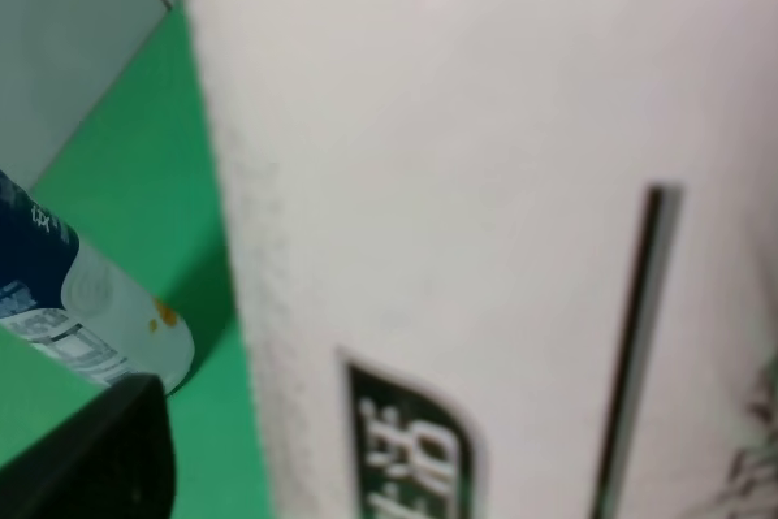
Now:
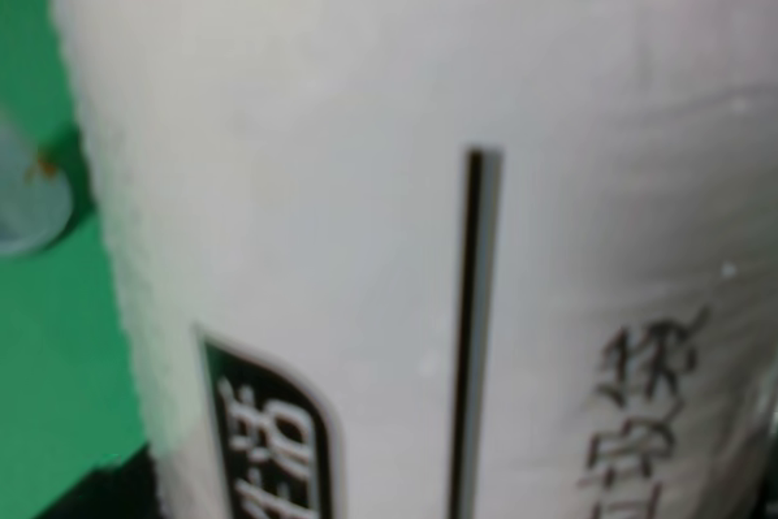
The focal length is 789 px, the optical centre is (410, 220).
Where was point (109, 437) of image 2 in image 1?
out of view
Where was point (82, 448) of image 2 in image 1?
out of view
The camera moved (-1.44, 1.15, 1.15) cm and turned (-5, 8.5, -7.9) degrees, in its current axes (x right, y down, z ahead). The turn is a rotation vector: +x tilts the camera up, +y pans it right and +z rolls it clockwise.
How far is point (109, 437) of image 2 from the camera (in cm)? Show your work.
Match in image 1: out of view, so can't triangulate
Depth by eye ≈ 31.9 cm
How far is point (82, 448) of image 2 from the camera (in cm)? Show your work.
Match in image 1: out of view, so can't triangulate
Depth by eye ≈ 31.7 cm
